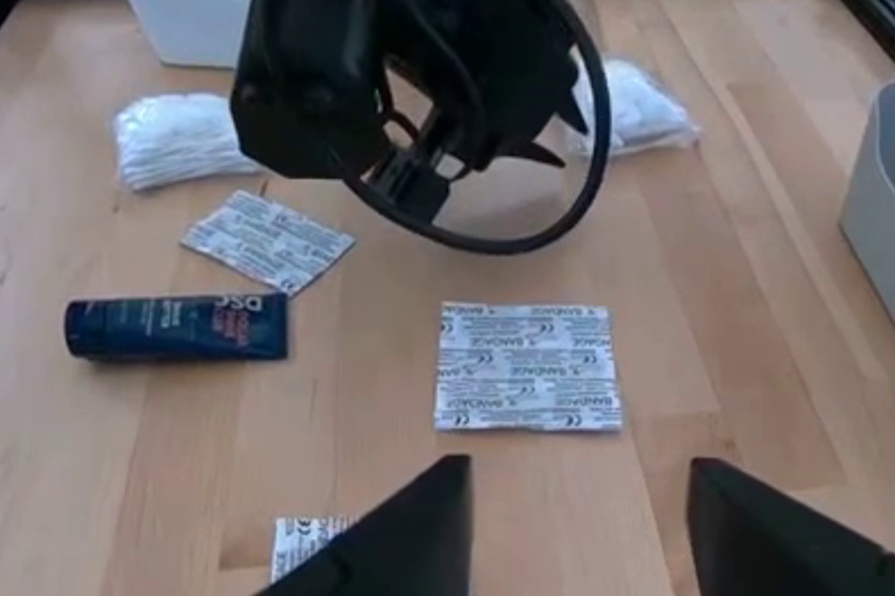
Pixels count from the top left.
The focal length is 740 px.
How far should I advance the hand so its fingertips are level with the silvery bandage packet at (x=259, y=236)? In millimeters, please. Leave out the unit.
339
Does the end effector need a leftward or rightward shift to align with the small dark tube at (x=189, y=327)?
left
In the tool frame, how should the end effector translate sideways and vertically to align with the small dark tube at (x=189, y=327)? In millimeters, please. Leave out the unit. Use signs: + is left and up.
176, -55
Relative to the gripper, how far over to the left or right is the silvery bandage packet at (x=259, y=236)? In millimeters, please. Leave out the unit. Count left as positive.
164
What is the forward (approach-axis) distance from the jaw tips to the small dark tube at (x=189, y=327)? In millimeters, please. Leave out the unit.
256
